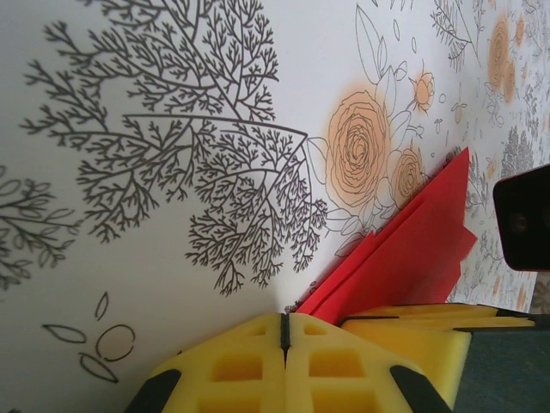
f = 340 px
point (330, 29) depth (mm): 95
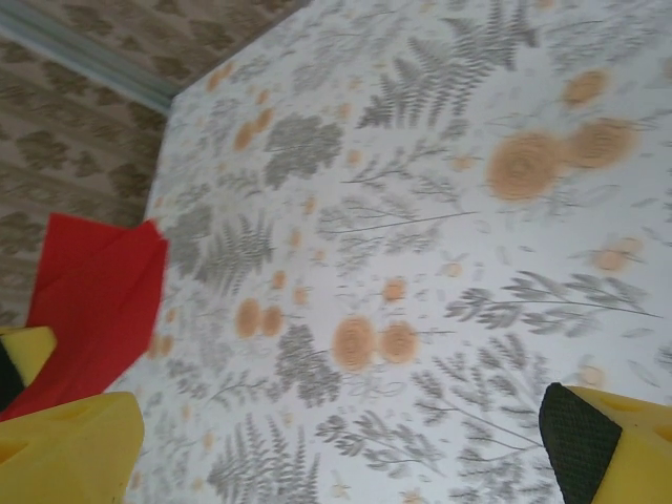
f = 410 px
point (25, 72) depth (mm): 650
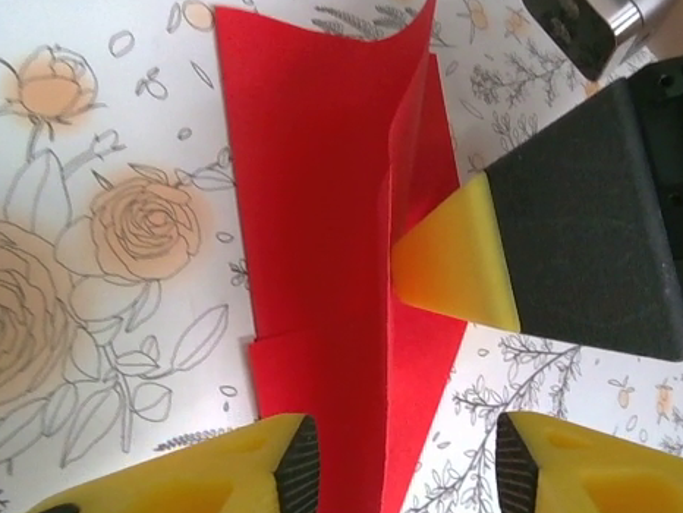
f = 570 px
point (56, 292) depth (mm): 134
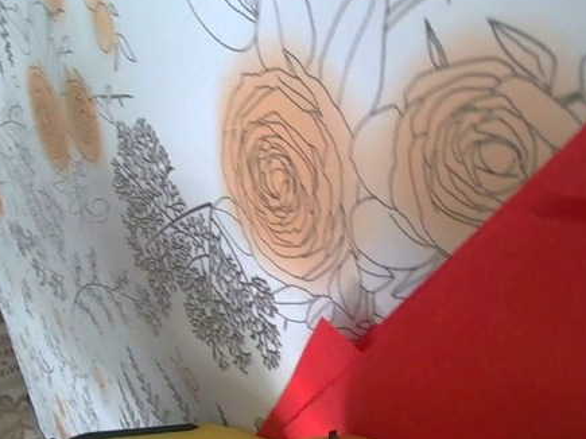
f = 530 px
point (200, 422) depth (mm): 167
